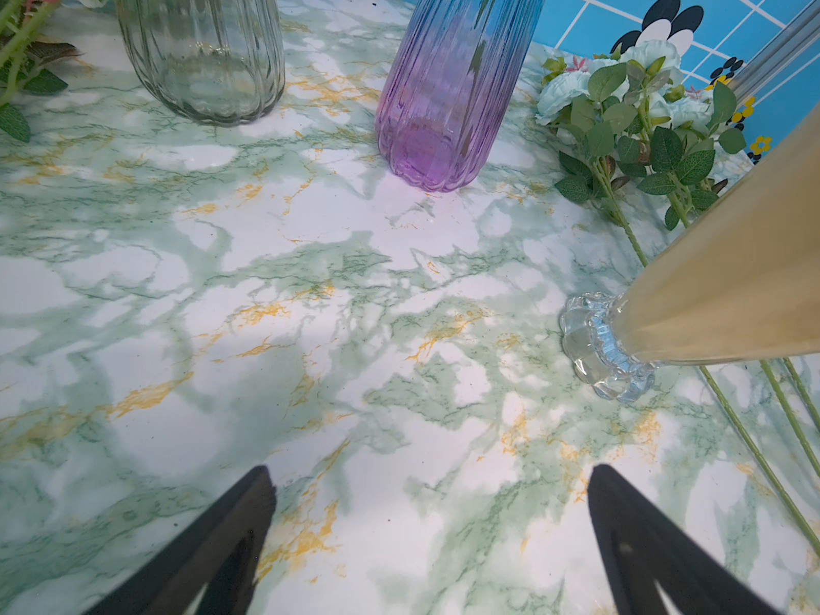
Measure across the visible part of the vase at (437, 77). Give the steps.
Actual size ≈ 9.4 cm
Endpoints: (393, 62), (508, 103)
Size in the image = √((508 - 393)² + (103 - 62)²) = 122 px
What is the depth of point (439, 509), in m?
0.20
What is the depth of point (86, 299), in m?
0.19
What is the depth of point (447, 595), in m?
0.18
